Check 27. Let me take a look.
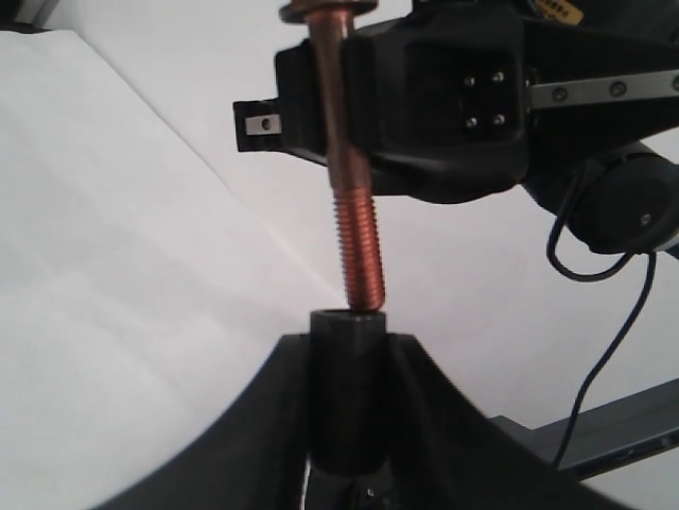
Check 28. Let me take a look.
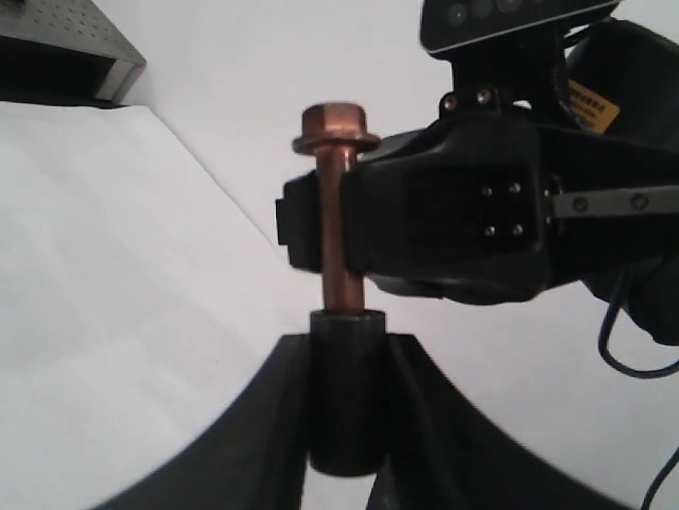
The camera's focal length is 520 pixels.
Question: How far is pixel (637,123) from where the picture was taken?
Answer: ~16.1 cm

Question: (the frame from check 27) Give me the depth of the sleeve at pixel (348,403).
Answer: ~10.4 cm

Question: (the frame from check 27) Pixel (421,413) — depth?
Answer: ~8.2 cm

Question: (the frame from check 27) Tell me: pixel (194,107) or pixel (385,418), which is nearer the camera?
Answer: pixel (385,418)

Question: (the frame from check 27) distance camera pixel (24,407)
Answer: ~34.8 cm

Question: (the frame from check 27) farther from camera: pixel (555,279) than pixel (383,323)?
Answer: yep

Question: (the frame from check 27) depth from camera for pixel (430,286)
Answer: ~72.4 cm

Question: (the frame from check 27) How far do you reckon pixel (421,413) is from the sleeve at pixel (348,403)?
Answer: ~2.5 cm

